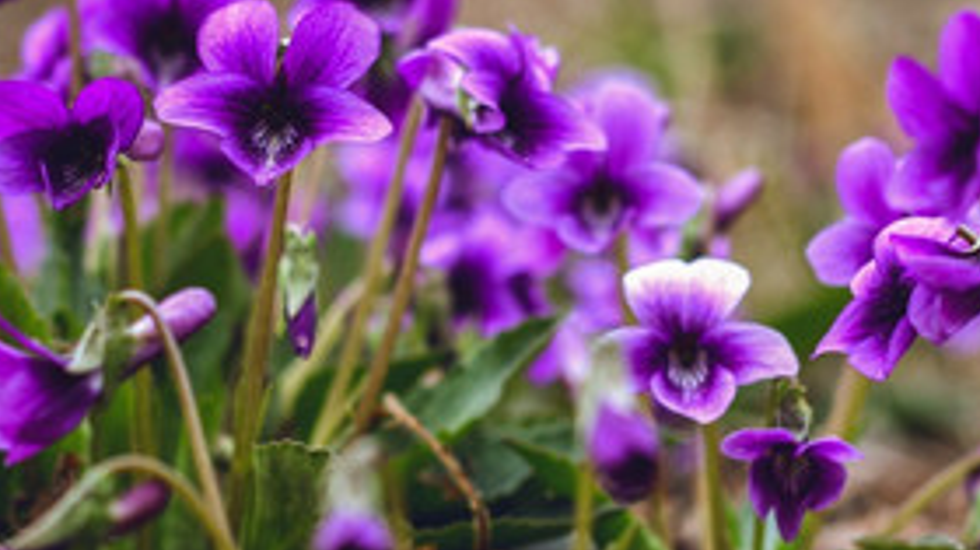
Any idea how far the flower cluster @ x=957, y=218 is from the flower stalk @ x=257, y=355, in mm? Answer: 66
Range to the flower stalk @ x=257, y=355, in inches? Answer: 6.8
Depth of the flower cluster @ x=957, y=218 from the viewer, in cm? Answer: 15.6
